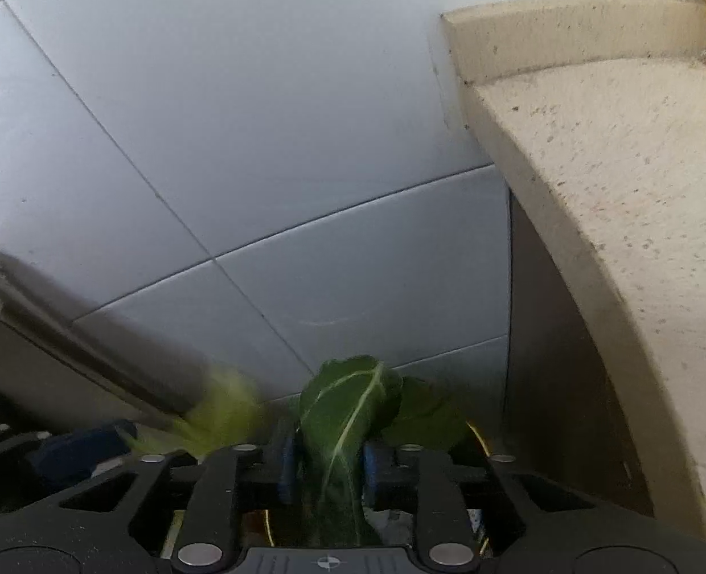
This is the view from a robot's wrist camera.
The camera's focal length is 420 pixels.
The distance from the camera to the point at <442, 381> is 52.0 cm.
The depth of the point at <532, 146> is 16.8 cm.
Along the camera's viewing axis, the point at <89, 109> is 19.4 cm out.
The estimated depth of the point at <19, 107> from the camera is 17.5 cm.
The distance from the point at <532, 146> to the point at <313, 333> is 28.2 cm.
The camera is separated from the point at <8, 335> by 27.2 cm.
The distance from the camera to the point at <313, 333> is 40.2 cm.
